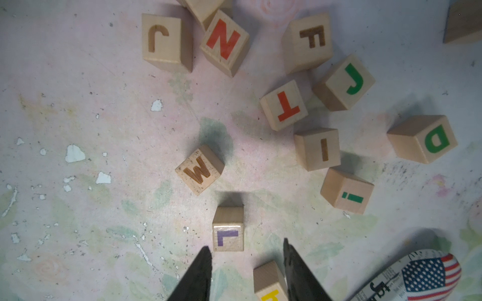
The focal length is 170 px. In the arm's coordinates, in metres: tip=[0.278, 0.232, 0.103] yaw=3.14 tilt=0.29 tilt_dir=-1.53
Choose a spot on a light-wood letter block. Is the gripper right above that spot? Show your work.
Light-wood letter block: pixel (347, 190)
Spot straight below the gripper: (245, 190)
Offset right in the picture ~ 0.093 m
Offset up in the picture ~ 0.011 m
Picture right, in the arm's axes = (cos(yaw), sin(yaw)) = (cos(3.14), sin(3.14)) = (-1.000, 0.002)
Picture up, in the arm's axes = (-sin(yaw), cos(yaw)) = (-0.002, -1.000)
Move = offset right * picture right + offset up * picture up = 0.093 * (-1.000, 0.002) + 0.011 * (-0.002, -1.000) = (-0.093, -0.011) m
New position = tip + move = (0.278, 0.232) + (-0.093, -0.011) = (0.185, 0.221) m
Length of the move = sqrt((-0.093)**2 + (-0.011)**2) = 0.094 m
Lined up (within 0.02 m)? 0.094 >= 0.02, so no
